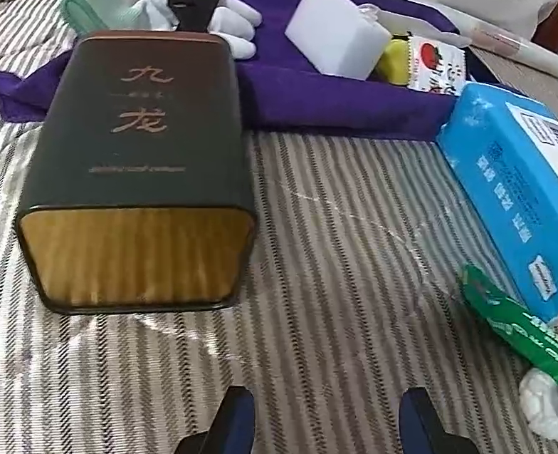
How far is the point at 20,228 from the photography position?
0.393 feet

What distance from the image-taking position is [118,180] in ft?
0.42

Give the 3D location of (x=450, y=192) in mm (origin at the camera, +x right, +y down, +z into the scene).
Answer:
(111, -24, 270)

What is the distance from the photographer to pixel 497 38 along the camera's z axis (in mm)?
469

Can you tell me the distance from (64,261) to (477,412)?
18.3cm

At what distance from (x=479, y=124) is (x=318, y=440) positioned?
208 mm

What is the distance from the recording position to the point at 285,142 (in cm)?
25.9

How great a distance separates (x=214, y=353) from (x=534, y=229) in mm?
176

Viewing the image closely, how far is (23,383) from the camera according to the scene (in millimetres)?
139

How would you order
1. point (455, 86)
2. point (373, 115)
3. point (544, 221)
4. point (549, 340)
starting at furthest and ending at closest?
1. point (455, 86)
2. point (373, 115)
3. point (544, 221)
4. point (549, 340)

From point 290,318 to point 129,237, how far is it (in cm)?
8.1

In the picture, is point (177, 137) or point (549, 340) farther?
point (549, 340)

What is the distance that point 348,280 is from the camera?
0.20m

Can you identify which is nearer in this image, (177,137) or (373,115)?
(177,137)

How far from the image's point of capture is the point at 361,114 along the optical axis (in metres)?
0.26

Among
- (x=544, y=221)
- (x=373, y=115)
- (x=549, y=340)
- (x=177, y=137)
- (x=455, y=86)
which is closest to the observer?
(x=177, y=137)

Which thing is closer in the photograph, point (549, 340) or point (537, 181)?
point (549, 340)

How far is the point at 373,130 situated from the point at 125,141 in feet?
0.60

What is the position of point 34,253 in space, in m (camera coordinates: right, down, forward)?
(-0.082, 0.006, 0.130)

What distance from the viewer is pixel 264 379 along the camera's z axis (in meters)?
0.16

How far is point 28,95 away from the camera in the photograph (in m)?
0.20

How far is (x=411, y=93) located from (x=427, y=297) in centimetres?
13.5

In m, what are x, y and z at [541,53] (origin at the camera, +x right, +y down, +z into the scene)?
(0.354, -0.257, 0.498)
